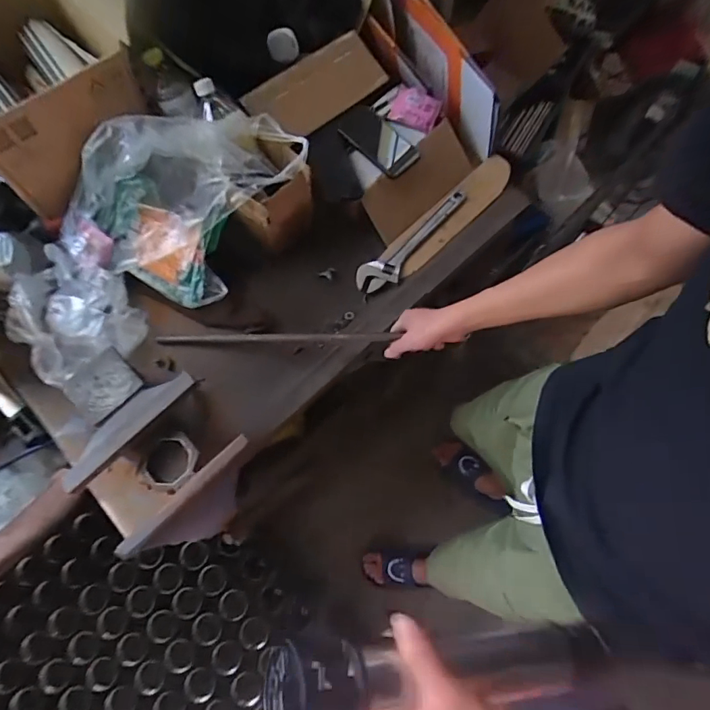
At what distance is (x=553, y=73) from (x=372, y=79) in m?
1.56

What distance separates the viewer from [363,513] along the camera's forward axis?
141.3 centimetres

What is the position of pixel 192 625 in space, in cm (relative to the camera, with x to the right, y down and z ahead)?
(-38.4, 64.0, 109.9)

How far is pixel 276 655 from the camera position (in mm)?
376

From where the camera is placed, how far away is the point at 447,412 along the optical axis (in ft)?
4.74

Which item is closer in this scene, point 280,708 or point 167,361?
point 280,708

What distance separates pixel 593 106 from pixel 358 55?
1447 mm

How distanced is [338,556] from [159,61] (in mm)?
1262

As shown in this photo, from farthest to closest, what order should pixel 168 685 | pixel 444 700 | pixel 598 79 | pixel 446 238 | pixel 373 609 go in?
pixel 598 79
pixel 373 609
pixel 168 685
pixel 446 238
pixel 444 700

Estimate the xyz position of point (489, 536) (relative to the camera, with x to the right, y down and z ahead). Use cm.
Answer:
(22.0, 29.6, 76.0)

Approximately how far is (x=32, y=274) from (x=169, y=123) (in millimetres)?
391

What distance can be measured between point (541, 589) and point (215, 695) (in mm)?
862

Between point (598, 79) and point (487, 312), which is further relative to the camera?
point (598, 79)

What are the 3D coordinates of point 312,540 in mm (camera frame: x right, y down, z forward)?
(-125, 543, 1357)

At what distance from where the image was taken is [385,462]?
1.45 m

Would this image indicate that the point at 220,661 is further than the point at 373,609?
No

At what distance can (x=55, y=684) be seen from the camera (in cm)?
106.8

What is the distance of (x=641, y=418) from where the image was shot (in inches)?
17.58

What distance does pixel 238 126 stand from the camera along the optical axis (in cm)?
77.3

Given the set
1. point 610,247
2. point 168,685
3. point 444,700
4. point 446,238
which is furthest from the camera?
point 168,685

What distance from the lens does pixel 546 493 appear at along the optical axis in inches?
21.39

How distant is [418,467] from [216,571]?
651 millimetres

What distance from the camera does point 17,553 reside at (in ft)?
3.74
